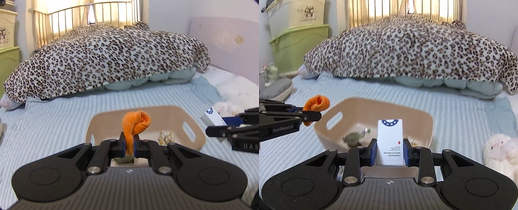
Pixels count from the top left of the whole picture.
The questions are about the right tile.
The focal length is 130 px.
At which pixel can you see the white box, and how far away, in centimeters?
(390, 141), 12.5 centimeters

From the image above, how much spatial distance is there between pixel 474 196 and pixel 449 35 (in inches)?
28.69

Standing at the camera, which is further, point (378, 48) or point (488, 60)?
point (378, 48)

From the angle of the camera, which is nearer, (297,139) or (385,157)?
(385,157)

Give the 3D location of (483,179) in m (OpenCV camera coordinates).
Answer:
(0.050, 0.038, 0.046)

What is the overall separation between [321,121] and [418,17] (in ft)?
4.817

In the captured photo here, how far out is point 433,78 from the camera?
0.651 metres

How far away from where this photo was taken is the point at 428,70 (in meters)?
0.634

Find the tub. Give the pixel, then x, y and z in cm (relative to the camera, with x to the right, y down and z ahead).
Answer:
(373, 105), at (-4.9, 0.3, 42.6)

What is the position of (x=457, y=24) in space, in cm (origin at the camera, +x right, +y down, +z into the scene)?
(66.3, -80.1, 96.2)

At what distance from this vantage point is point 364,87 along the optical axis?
2.435 feet

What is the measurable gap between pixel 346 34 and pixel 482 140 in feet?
3.325

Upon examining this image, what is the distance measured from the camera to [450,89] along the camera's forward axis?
0.723 meters

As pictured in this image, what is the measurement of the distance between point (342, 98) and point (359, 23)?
159.6cm

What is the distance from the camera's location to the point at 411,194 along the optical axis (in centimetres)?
4.6

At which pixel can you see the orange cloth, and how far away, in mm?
(317,103), 191 mm

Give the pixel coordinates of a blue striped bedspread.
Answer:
(460, 115)

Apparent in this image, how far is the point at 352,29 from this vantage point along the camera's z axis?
829 millimetres

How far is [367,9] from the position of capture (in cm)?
163.2

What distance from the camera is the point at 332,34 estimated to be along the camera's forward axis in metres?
1.359

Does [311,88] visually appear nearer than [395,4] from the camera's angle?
Yes
